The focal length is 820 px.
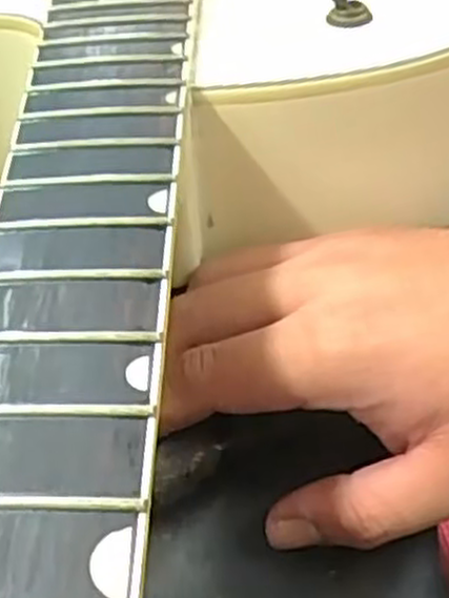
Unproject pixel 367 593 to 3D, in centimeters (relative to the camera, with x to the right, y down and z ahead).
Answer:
(4.5, 9.4, 26.5)

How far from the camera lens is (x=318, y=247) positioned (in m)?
0.282

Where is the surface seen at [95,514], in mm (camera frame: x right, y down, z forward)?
(-26, 44, 163)

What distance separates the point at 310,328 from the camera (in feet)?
0.824

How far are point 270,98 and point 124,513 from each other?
166mm

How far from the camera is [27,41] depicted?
339 millimetres

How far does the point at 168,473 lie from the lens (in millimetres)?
270

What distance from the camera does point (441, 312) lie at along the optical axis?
0.825ft

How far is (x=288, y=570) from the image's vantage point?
0.891 feet

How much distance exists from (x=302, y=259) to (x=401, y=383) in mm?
56

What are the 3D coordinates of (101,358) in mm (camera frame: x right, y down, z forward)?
(-29, 14, 192)

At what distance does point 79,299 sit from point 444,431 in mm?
116

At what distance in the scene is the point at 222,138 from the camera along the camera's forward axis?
0.960ft

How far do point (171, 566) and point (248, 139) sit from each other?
150 millimetres

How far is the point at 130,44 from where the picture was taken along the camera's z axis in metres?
0.357

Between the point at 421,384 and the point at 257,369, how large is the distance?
48 millimetres

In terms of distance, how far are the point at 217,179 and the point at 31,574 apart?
0.182 m

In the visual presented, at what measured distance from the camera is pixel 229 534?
27.7 centimetres
